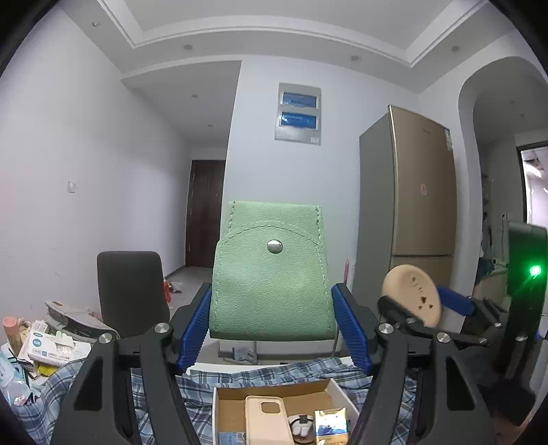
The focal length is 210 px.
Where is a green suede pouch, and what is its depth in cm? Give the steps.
Location: (270, 284)
Edge pixels: (213, 271), (328, 276)
Size in pixels = √((328 - 213)² + (276 - 271)²) = 115 px
True size ≈ 6.9 cm
Distance = focal length · true size / size in pixels = 210 · 6.9 / 115 = 12.6 cm
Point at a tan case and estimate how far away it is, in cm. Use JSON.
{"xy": [413, 296], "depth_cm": 16.3}
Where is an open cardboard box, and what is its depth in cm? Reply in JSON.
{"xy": [308, 403], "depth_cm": 31.4}
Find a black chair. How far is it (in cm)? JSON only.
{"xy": [132, 291], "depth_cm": 81.8}
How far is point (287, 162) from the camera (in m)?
1.378
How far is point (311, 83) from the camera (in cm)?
135.0
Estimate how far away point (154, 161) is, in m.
2.484
